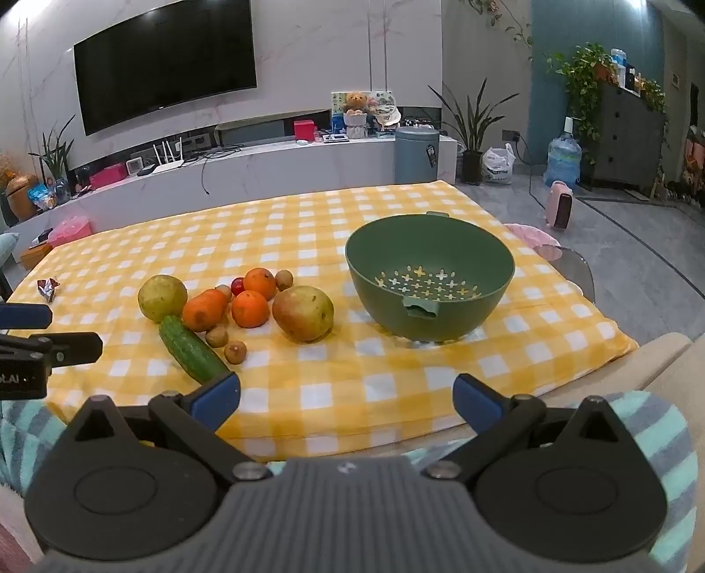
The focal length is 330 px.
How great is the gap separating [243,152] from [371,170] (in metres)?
0.784

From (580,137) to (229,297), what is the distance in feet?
9.345

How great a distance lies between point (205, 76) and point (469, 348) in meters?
2.043

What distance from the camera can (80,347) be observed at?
5.90 inches

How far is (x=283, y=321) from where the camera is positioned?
0.361m

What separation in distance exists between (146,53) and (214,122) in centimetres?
70.8

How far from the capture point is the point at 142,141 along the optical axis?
5.667 feet

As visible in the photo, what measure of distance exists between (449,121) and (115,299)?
89.12 inches

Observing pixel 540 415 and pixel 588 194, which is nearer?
pixel 540 415

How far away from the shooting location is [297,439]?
0.994 ft

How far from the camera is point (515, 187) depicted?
2054 millimetres

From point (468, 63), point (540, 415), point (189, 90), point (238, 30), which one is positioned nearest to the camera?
point (540, 415)

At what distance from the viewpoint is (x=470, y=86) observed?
1.868 m

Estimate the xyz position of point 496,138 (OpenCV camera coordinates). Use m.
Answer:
(1.126, -1.209, 2.136)

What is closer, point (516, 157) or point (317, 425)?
point (317, 425)

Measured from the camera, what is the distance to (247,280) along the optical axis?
16.95 inches

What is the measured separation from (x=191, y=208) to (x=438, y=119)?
1747mm

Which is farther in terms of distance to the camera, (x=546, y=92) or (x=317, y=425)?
(x=546, y=92)

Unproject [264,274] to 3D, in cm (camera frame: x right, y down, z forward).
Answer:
(-11.3, -2.9, 43.3)

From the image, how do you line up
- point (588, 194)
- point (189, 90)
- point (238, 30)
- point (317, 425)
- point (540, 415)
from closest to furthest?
point (540, 415) → point (317, 425) → point (238, 30) → point (189, 90) → point (588, 194)

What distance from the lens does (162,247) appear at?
0.618 metres

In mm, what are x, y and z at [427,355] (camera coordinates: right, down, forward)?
(89, 67, 361)

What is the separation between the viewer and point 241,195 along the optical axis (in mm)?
1853
